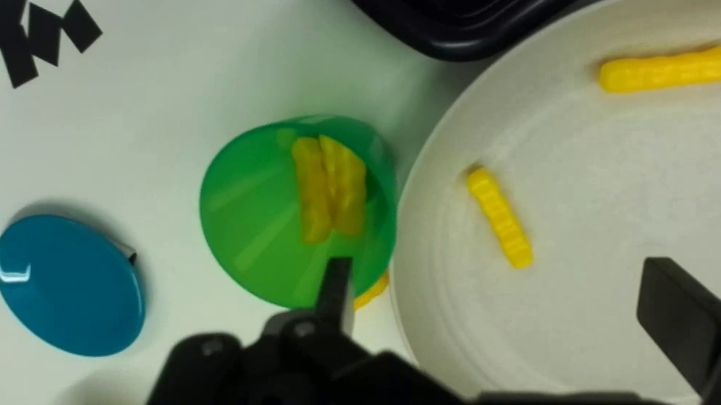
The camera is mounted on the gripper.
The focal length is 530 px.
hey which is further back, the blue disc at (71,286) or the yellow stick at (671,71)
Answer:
the blue disc
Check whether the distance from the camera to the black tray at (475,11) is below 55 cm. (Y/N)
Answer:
Y
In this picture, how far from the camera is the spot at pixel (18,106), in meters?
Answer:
0.305 m
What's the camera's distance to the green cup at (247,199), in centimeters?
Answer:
24.1 cm
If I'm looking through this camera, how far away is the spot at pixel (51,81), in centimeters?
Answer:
29.5 cm
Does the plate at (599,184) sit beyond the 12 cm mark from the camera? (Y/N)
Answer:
Y
